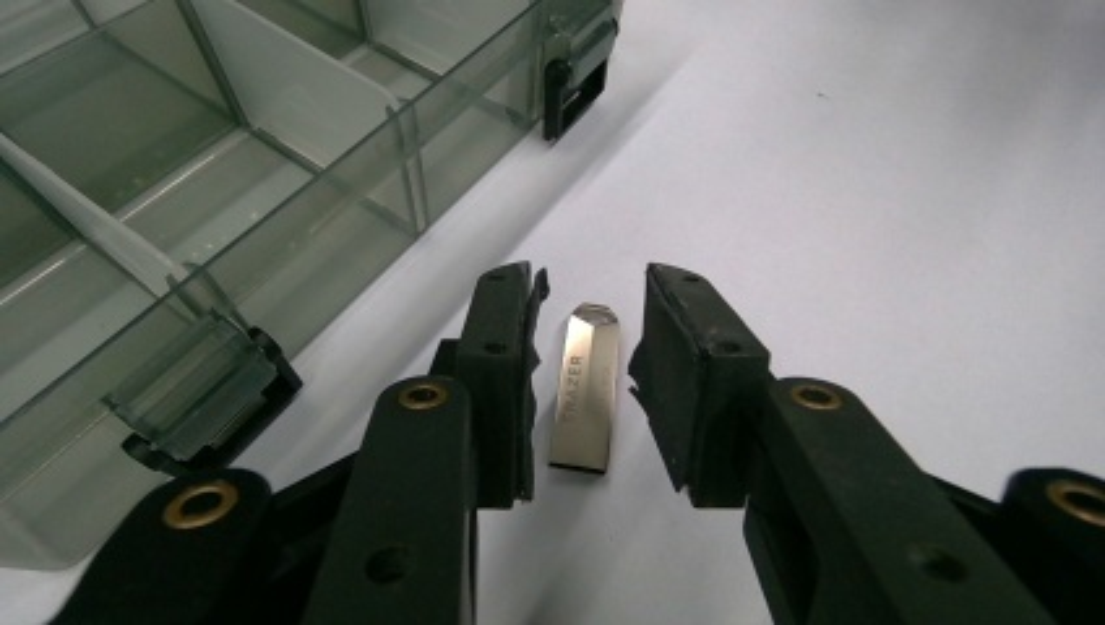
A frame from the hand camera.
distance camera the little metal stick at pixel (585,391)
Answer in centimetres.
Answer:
12 cm
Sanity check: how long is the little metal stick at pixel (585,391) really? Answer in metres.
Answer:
0.04 m
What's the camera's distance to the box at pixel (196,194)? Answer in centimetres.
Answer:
14 cm
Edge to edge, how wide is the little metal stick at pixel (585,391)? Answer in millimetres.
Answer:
12 mm
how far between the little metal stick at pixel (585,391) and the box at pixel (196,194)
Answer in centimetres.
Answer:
11 cm
